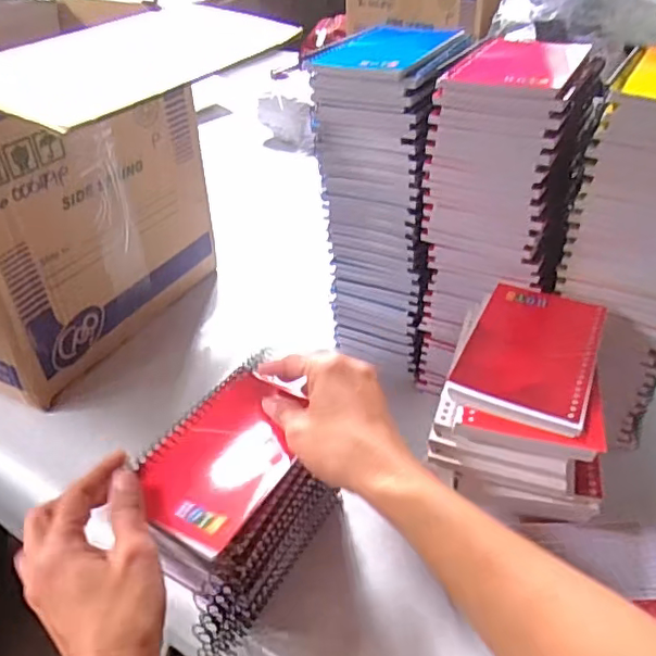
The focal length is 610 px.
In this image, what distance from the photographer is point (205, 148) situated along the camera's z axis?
3.393 ft

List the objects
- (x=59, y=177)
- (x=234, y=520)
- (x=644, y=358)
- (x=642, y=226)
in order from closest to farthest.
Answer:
(x=234, y=520)
(x=642, y=226)
(x=644, y=358)
(x=59, y=177)

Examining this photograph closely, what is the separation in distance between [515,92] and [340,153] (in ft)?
0.473

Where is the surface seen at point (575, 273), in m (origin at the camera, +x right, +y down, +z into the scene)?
(0.183, -0.041, 0.455)

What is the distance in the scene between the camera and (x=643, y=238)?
1.366ft

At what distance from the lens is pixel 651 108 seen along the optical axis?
0.378 m

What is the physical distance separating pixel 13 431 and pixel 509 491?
1.405ft

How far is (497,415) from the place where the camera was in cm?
36.8

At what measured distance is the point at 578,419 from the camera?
35.8 cm

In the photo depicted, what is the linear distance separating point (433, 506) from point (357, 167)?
288 millimetres

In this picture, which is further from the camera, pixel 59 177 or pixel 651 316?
pixel 59 177

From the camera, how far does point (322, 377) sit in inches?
14.36

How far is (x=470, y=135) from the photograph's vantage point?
1.396ft

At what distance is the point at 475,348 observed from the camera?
414 millimetres

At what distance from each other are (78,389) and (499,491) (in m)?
0.406

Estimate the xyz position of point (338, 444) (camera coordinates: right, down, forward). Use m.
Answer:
(0.006, 0.065, 0.342)

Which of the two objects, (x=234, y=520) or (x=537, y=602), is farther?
(x=234, y=520)

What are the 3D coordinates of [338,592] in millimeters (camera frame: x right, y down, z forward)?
(7, 182, 422)

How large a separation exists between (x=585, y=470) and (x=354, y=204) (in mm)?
275

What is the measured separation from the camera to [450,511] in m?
0.302

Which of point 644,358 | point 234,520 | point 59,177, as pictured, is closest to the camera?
point 234,520

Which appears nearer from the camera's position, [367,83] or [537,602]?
[537,602]

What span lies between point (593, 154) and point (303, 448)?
27.0cm
